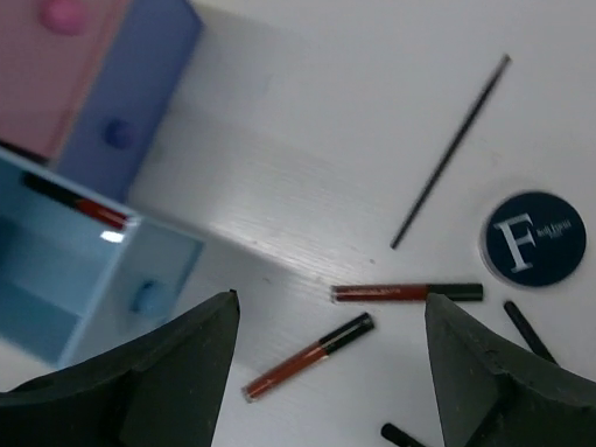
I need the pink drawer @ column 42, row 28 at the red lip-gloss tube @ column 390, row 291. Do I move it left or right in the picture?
Right

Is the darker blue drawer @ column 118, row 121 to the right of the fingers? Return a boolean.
False

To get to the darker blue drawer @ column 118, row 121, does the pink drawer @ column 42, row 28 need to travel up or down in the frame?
Down

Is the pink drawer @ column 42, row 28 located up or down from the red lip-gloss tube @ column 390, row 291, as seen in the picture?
Up

